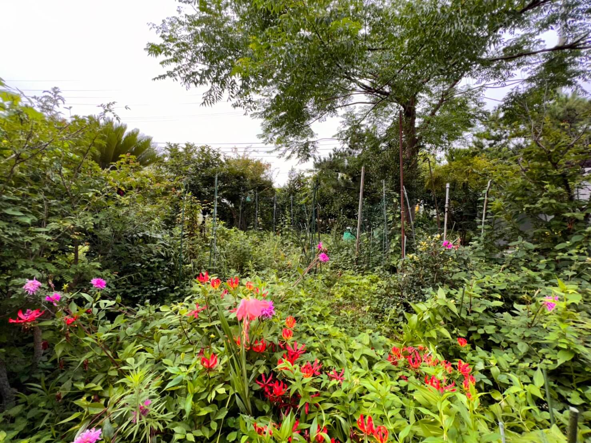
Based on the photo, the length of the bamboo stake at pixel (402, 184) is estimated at 2.08 metres.
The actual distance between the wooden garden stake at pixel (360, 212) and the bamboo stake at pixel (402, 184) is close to 1.04 metres.
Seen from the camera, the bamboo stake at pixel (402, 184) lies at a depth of 3.98 metres.
